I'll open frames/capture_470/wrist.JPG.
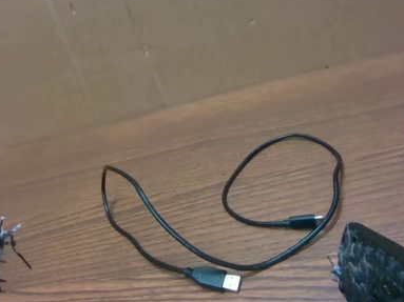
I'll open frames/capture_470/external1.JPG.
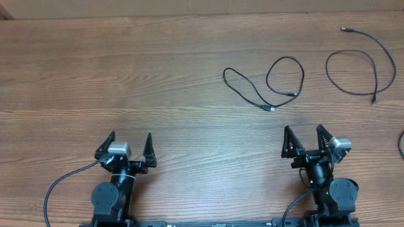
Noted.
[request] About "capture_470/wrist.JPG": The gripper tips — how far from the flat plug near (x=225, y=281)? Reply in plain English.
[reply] The straight-line distance between the gripper tips and the flat plug near (x=225, y=281) is 22.2 cm.
